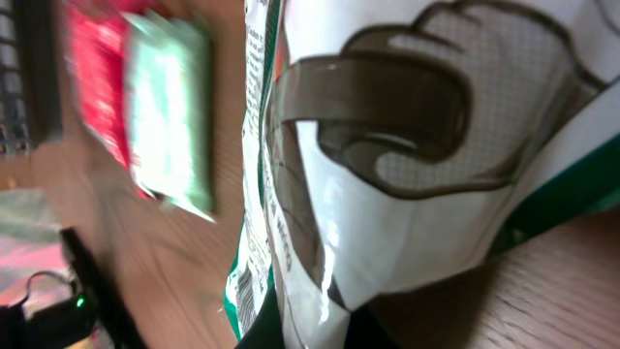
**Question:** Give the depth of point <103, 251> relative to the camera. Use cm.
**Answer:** 46.2 centimetres

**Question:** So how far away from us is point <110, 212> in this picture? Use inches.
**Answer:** 15.8 inches

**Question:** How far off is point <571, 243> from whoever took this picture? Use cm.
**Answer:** 8.9 centimetres

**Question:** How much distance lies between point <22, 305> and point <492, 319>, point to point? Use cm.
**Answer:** 58.3 centimetres

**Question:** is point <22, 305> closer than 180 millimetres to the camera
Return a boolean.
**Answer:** false

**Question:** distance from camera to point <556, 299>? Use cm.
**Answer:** 9.4 centimetres

